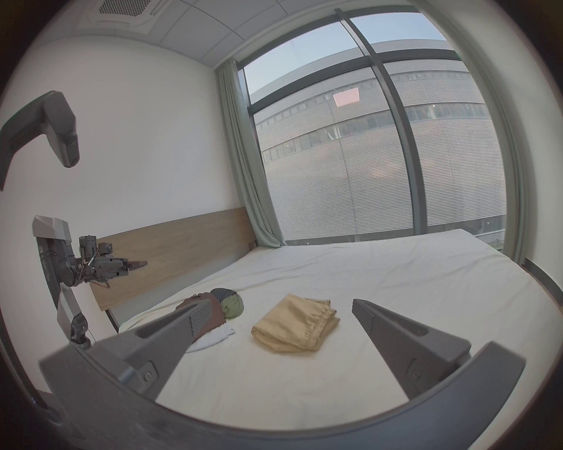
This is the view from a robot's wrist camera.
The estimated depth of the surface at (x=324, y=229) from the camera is 1422 mm.
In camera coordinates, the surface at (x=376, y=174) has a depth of 1137 mm.
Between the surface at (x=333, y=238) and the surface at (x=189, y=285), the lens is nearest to the surface at (x=189, y=285).
